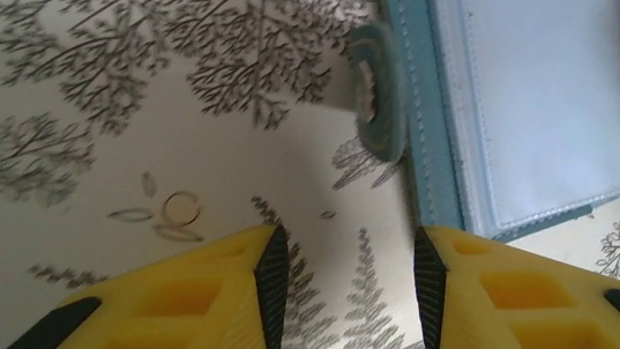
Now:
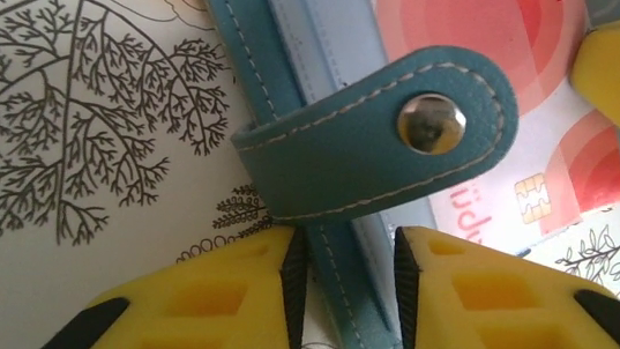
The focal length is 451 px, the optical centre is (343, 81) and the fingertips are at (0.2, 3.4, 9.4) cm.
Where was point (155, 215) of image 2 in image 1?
[321, 113]
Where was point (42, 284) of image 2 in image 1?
[244, 157]
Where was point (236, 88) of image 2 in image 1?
[379, 16]
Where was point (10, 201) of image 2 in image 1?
[224, 90]
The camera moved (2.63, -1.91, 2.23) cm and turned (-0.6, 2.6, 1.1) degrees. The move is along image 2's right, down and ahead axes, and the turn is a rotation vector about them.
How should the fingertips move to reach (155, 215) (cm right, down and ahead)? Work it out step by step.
Match in image 1: (321, 113)
Lens distortion: small
With the camera's turn undone = (321, 113) rotated by (0.6, -2.6, -1.1) degrees = (301, 109)
Shift in x = 301 − 155 = 146 px
Pixels from centre = 301 − 343 = -42 px
Depth = (focal length × move right − pixels from centre × move ahead) / shift = (451 × 2.63 − (-42) × 2.23) / 146 = (1186.13 − (-93.66)) / 146 = 1279.79 / 146 = 8.8 cm
Right of the camera = (x − centre x) × depth / focal length = (155 − 343) × 8.8 / 451 = -3.7 cm
Down from the camera = (y − centre y) × depth / focal length = (215 − 81) × 8.8 / 451 = 2.6 cm
From the fingertips = (right, down, depth) − fingertips = (-3.7, 2.6, 8.8) − (0.2, 3.4, 9.4) = (-3.9, -0.8, -0.6) cm
Between the fingers? maybe
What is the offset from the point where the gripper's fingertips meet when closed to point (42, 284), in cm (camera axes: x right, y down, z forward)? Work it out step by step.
Match in image 1: (244, 157)
Lens distortion: small
With the camera's turn undone = (244, 157) rotated by (0.6, -2.6, -1.1) degrees = (224, 155)
Shift in x = 224 − 42 = 182 px
Pixels from centre = 224 − 343 = -119 px
Depth = (focal length × move right − pixels from centre × move ahead) / shift = (451 × 2.63 − (-119) × 2.23) / 182 = (1186.13 − (-265.37)) / 182 = 1451.5 / 182 = 8.0 cm
Right of the camera = (x − centre x) × depth / focal length = (42 − 343) × 8.0 / 451 = -5.3 cm
Down from the camera = (y − centre y) × depth / focal length = (284 − 81) × 8.0 / 451 = 3.6 cm
From the fingertips = (right, down, depth) − fingertips = (-5.3, 3.6, 8.0) − (0.2, 3.4, 9.4) = (-5.5, 0.2, -1.4) cm
Between the fingers? no
